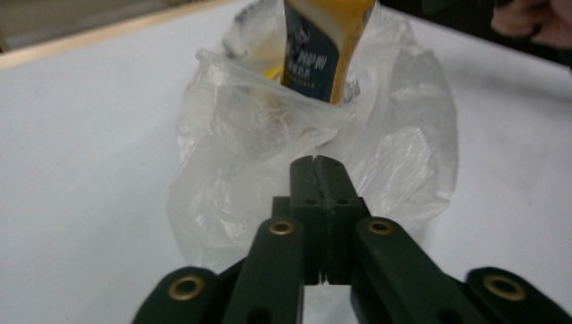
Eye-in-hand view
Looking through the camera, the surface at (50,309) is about 6.2 inches away.
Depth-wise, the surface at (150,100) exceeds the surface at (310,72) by 3.0 inches.
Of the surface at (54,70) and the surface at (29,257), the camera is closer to the surface at (29,257).
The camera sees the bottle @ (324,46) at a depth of 7.8 inches.
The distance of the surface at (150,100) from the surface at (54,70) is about 4.8 inches.
